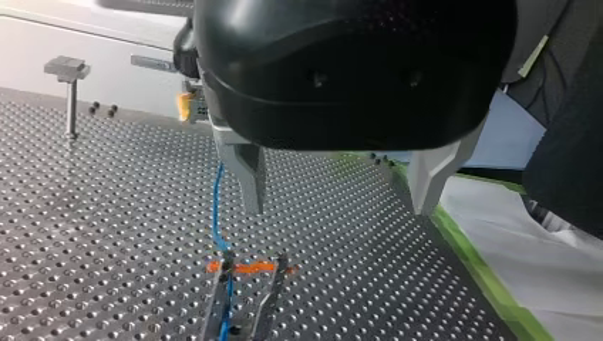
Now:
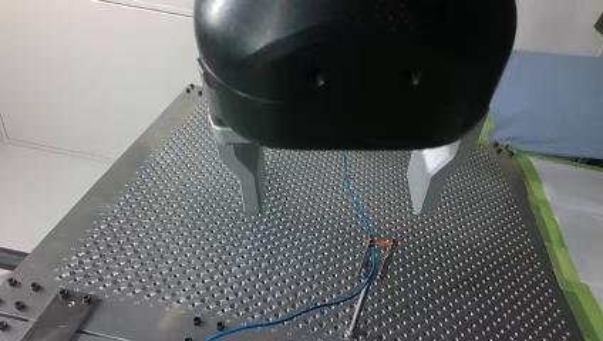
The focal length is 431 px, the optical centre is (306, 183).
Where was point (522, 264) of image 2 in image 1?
[446, 292]
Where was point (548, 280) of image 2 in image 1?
[484, 310]
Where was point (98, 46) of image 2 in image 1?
out of view
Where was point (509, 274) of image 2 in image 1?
[436, 308]
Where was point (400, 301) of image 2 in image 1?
out of view
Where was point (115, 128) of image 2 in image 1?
out of view
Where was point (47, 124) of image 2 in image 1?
out of view
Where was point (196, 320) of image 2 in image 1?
out of view
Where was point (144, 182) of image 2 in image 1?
out of view
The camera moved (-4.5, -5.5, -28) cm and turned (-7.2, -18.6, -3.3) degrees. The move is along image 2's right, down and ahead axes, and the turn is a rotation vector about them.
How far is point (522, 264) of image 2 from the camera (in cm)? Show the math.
Same point in image 1: (446, 292)
Lens distortion: small
Corrected for the turn = (446, 292) rotated by (7.2, 18.6, 3.3) degrees = (613, 263)
Shift in x = 613 − 522 = 91 px
Pixels from centre = 613 − 306 = 307 px
Depth = (focal length × move right − pixels from centre × move ahead) ÷ shift = (431 × (-4.5) − 307 × (-28)) ÷ 91 = (-1939.5 − (-8596)) ÷ 91 = 6656.5 ÷ 91 = 73.1 cm
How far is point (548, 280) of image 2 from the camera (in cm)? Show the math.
Same point in image 1: (484, 310)
Lens distortion: small
Corrected for the turn = (484, 310) rotated by (7.2, 18.6, 3.3) degrees = (662, 289)
Shift in x = 662 − 548 = 114 px
Pixels from centre = 662 − 306 = 356 px
Depth = (focal length × move right − pixels from centre × move ahead) ÷ shift = (431 × (-4.5) − 356 × (-28)) ÷ 114 = (-1939.5 − (-9968)) ÷ 114 = 8028.5 ÷ 114 = 70.4 cm
